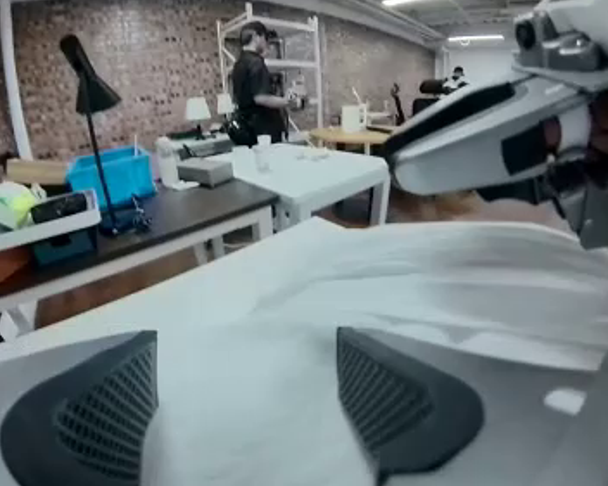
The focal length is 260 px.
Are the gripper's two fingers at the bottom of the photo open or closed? The two fingers are open, with a gap between them.
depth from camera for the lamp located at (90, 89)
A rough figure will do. Approximately 0.4 meters.
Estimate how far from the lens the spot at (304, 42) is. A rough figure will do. About 2.9 meters from the camera.
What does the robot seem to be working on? Handling a piece of white fabric
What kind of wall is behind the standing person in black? Behind the person is a brick wall.
